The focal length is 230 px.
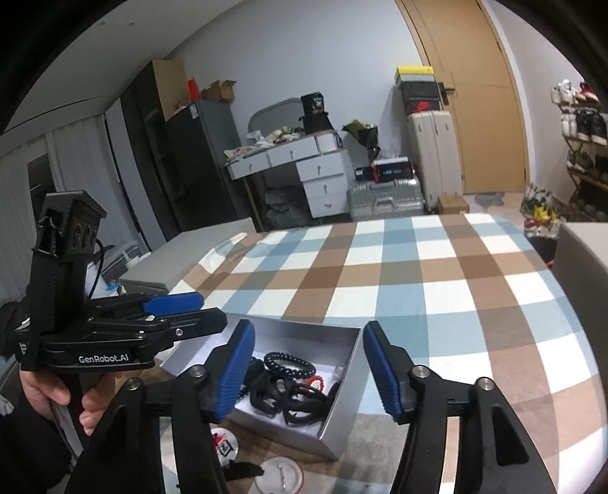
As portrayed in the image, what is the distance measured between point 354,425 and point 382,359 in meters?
0.123

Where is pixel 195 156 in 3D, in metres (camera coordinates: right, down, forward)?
(-1.038, -0.975, 1.777)

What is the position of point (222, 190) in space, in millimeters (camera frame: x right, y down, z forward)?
(-766, -645, 1885)

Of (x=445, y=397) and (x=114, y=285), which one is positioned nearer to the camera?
(x=445, y=397)

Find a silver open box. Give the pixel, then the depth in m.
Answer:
(342, 414), 0.135 m

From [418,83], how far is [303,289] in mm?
1630

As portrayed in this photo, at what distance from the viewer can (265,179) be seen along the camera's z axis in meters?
2.179

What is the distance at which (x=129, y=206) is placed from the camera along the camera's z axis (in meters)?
2.412

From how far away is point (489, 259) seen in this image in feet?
0.936

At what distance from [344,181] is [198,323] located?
162.0 cm

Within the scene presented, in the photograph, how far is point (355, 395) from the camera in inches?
6.41

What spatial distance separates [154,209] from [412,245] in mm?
2965

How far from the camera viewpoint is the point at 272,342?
237mm

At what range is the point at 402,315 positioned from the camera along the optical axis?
0.258 m

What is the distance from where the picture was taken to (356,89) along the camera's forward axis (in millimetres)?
1546

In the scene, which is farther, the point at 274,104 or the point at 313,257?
the point at 274,104

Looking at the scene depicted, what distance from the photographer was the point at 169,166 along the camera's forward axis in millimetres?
2013

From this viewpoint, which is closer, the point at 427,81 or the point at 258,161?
the point at 427,81
